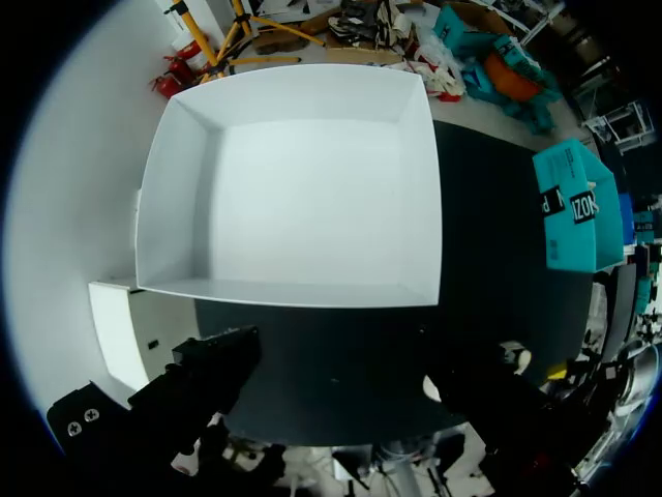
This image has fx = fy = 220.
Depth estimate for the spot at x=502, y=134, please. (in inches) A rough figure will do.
42
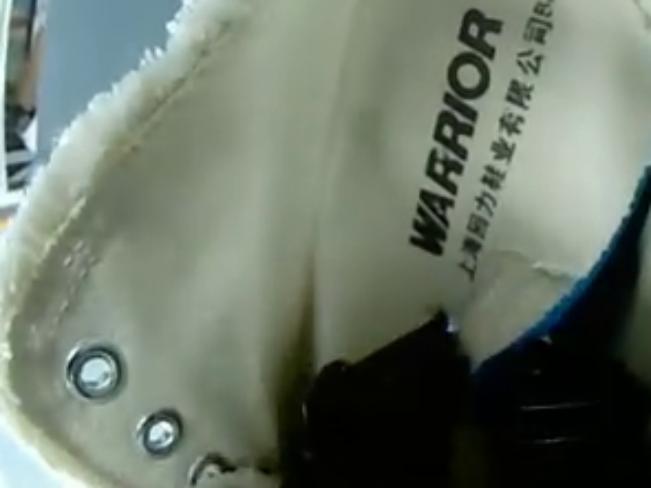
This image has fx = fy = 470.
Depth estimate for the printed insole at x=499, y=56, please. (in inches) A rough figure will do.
3
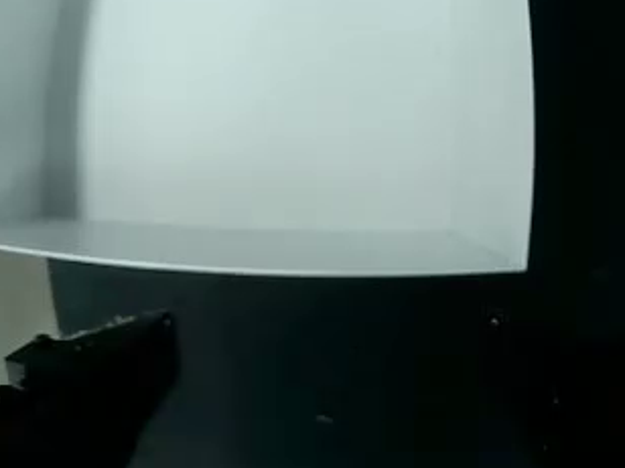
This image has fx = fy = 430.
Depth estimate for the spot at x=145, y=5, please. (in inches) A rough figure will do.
13
